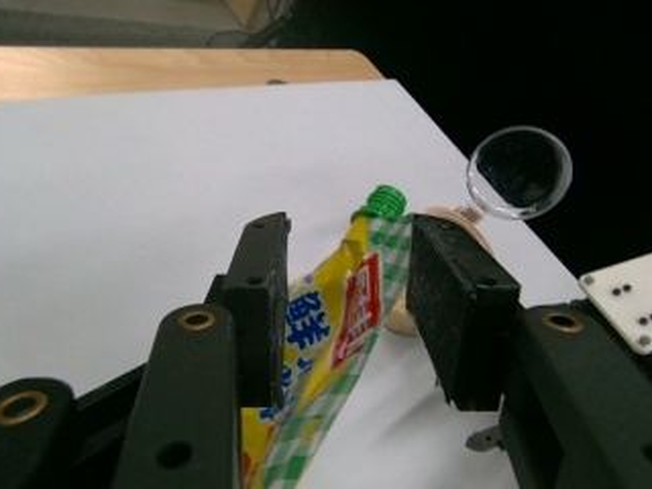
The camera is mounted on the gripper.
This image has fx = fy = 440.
the surface at (361, 272) camera distance: 170 millimetres
the surface at (64, 166) camera distance: 329 millimetres
the surface at (206, 184) camera distance: 392 millimetres
the surface at (70, 290) camera distance: 279 millimetres
the surface at (314, 298) camera distance: 181 millimetres
